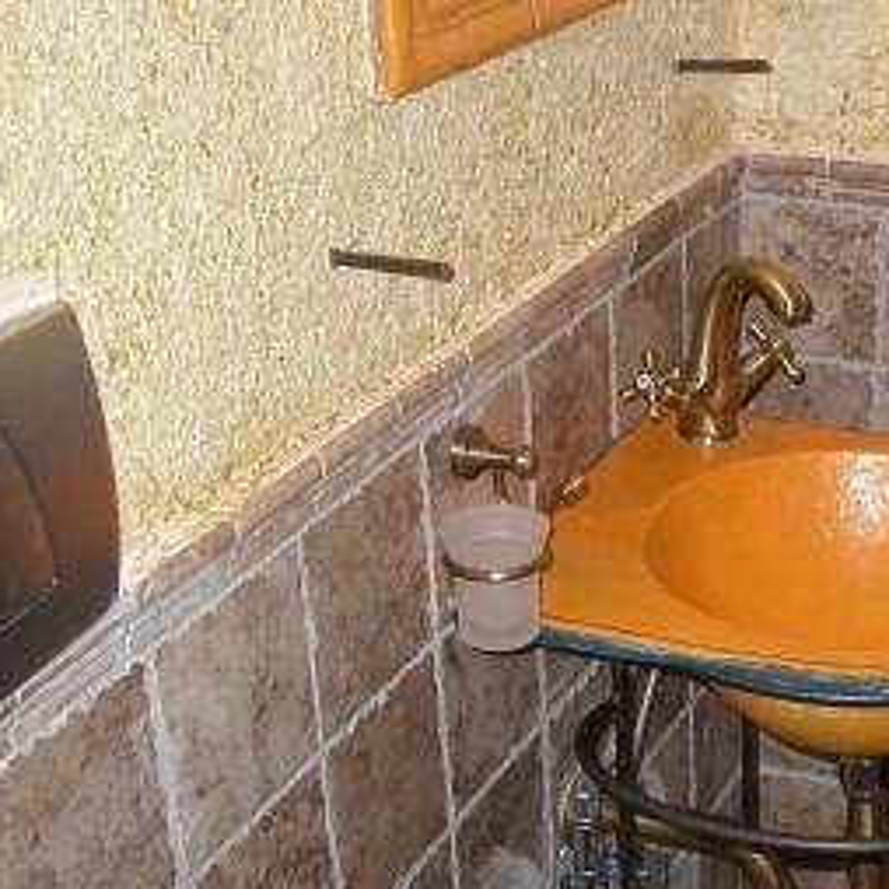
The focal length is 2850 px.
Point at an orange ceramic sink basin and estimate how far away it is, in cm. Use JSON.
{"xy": [845, 575], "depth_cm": 236.1}
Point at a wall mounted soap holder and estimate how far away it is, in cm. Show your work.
Position in the image: (495, 547)
Edges: (481, 428), (502, 649)
Size in the image = √((502 - 481)² + (649 - 428)²) = 222 px
True size ≈ 15.7 cm
Distance = focal length · true size / size in the image = 2850 · 15.7 / 222 = 201.6 cm
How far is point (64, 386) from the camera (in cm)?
164.3
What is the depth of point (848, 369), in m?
2.581
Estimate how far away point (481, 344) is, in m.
2.065
